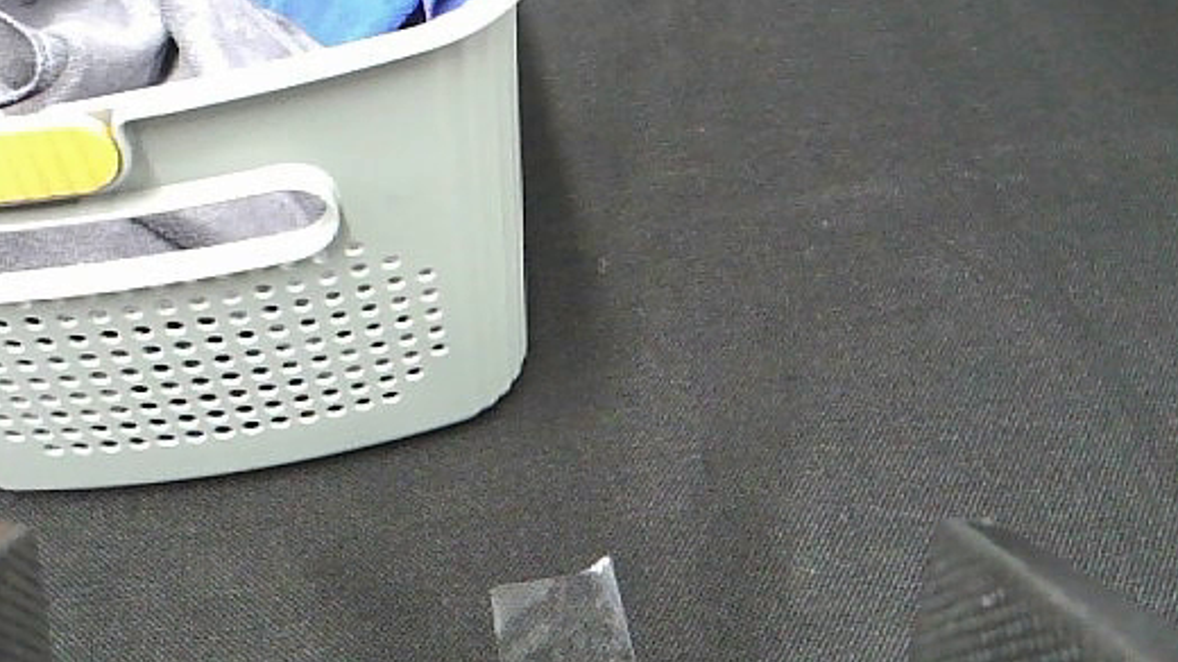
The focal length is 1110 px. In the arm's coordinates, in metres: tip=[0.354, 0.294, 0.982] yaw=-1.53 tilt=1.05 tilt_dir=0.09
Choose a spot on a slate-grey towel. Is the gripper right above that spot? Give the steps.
Slate-grey towel: at (103, 30)
Going straight down, the gripper lands: below the image
Offset right in the image ≈ -0.158 m
Offset up in the image ≈ 0.313 m
Image right, in the arm's axes = (cos(yaw), sin(yaw)) = (cos(-1.53), sin(-1.53)) = (0.041, -0.999)
Image up, in the arm's axes = (-sin(yaw), cos(yaw)) = (0.999, 0.041)
Move = offset right × image right + offset up × image up = -0.158 × (0.041, -0.999) + 0.313 × (0.999, 0.041) = (0.306, 0.171) m
Target = tip + move = (0.354, 0.294) + (0.306, 0.171) = (0.660, 0.465) m
Length of the move = √(0.306² + 0.171²) = 0.351 m
Lined up (within 0.02 m)? 0.351 ≥ 0.02, so no
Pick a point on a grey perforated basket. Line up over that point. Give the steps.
Grey perforated basket: at (214, 338)
Going straight down, the gripper lands: below the image
Offset right in the image ≈ -0.096 m
Offset up in the image ≈ 0.169 m
Image right, in the arm's axes = (cos(yaw), sin(yaw)) = (cos(-1.53), sin(-1.53)) = (0.041, -0.999)
Image up, in the arm's axes = (-sin(yaw), cos(yaw)) = (0.999, 0.041)
Move = offset right × image right + offset up × image up = -0.096 × (0.041, -0.999) + 0.169 × (0.999, 0.041) = (0.165, 0.103) m
Target = tip + move = (0.354, 0.294) + (0.165, 0.103) = (0.519, 0.397) m
Length of the move = √(0.165² + 0.103²) = 0.195 m
Lined up before the move (within 0.02 m)? 0.195 ≥ 0.02, so no
